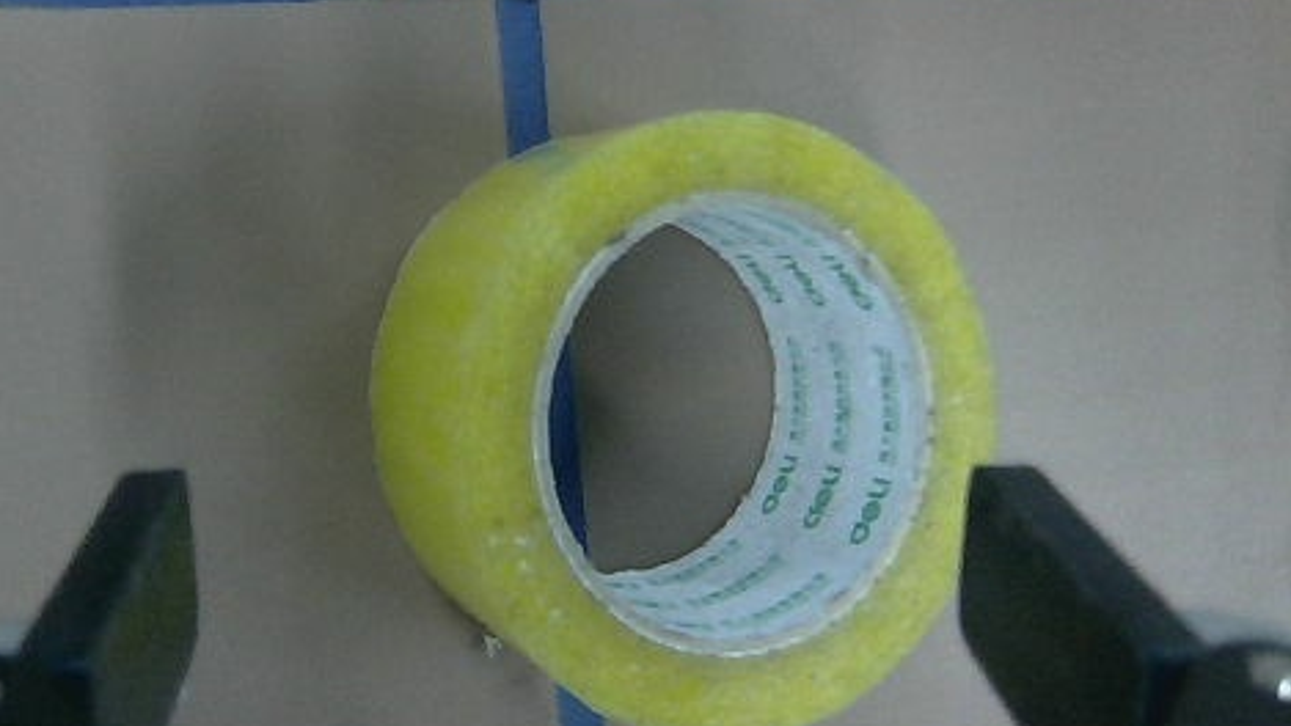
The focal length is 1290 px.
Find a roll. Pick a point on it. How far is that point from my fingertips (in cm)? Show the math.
Where the fingertips would meet: at (574, 503), depth ≈ 15.9 cm
Roll: at (750, 636), depth ≈ 23.2 cm
Forward = object depth - fingertip depth = 23.2 - 15.9 = 7.3 cm
Right of the fingertips ≈ 3.7 cm
Down from the fingertips ≈ 4.2 cm
Straight-line distance = √(forward² + right² + down²) = √(7.3² + 3.7² + 4.2²) = 9.2 cm
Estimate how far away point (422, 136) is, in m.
0.263
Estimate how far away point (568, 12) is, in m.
0.275
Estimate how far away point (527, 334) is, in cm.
21.6
